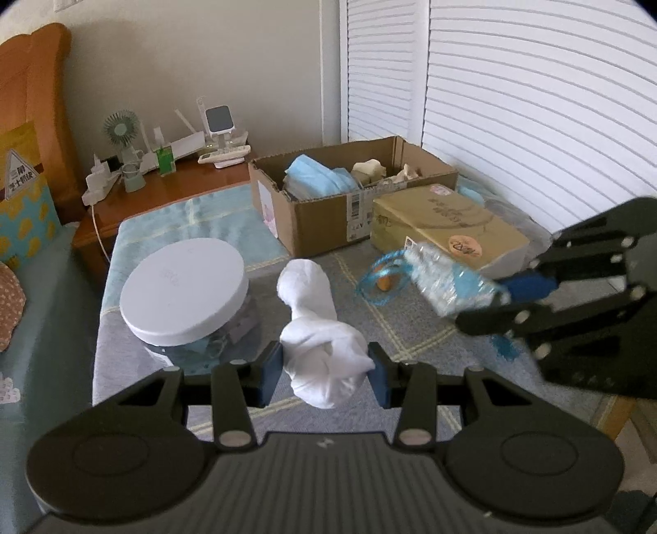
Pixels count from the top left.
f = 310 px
distance from camera to the spot at pixel [526, 489] (centimeters):
3.6
distance the spot at pixel [164, 80] to the spot at pixel [524, 199] (centimeters):
96.3
the spot at pixel [238, 88] z-depth (centimeters):
80.2
line length the spot at pixel [526, 489] to the spot at pixel [311, 125] (centimeters):
110.0
